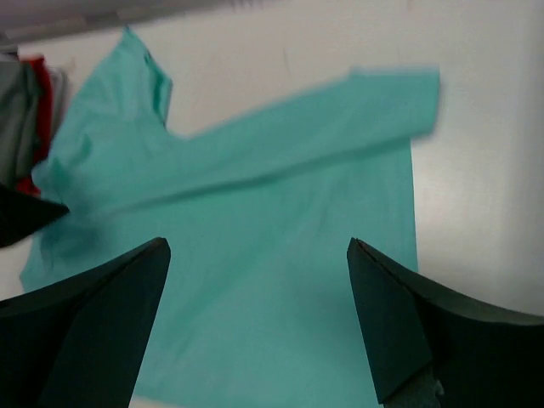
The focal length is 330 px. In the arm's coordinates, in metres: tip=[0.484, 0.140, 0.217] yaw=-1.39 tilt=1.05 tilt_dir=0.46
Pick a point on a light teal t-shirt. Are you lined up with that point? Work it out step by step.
Light teal t-shirt: pixel (257, 201)
Spot straight below the gripper: (351, 244)
Offset right in the image: about -0.103 m
Offset up in the image: about 0.045 m
Image right, in the arm's axes = (cos(yaw), sin(yaw)) = (cos(-1.39), sin(-1.39)) = (0.180, -0.984)
Image up, in the arm's axes = (-sin(yaw), cos(yaw)) = (0.984, 0.180)
Move = offset right * image right + offset up * image up = -0.103 * (0.180, -0.984) + 0.045 * (0.984, 0.180) = (0.026, 0.109) m
New position = tip + move = (0.484, 0.140) + (0.026, 0.109) = (0.510, 0.249) m
Distance to move = sqrt(0.026^2 + 0.109^2) = 0.112 m
Lined up (within 0.02 m)? 0.112 >= 0.02, so no
